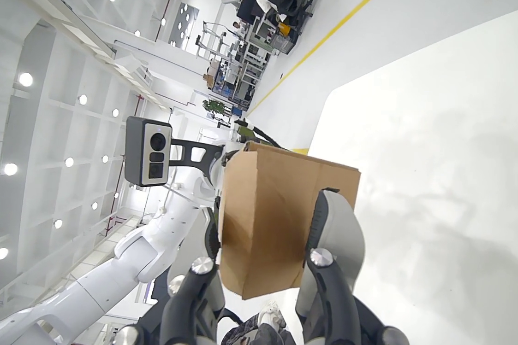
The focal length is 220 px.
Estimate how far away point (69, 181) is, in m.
4.283
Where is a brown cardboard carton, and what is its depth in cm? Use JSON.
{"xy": [270, 187], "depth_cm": 11.9}
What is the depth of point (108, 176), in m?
5.390
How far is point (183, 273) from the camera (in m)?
0.093
